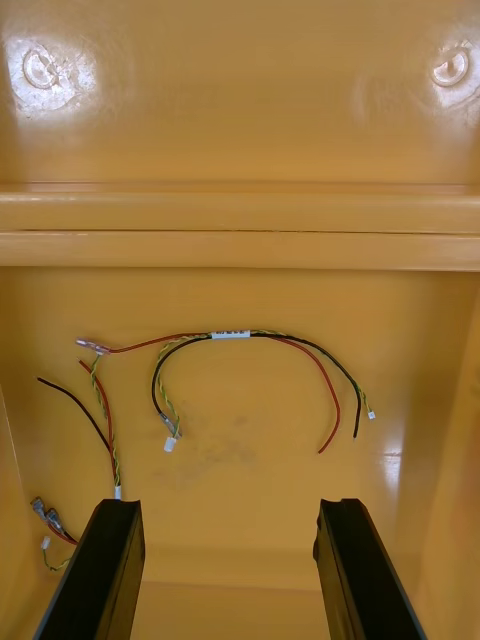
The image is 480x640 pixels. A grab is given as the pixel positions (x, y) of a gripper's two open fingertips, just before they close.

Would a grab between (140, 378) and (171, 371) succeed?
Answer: No

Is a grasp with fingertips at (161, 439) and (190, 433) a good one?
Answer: Yes

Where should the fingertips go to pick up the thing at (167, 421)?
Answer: [[164, 410], [182, 446]]

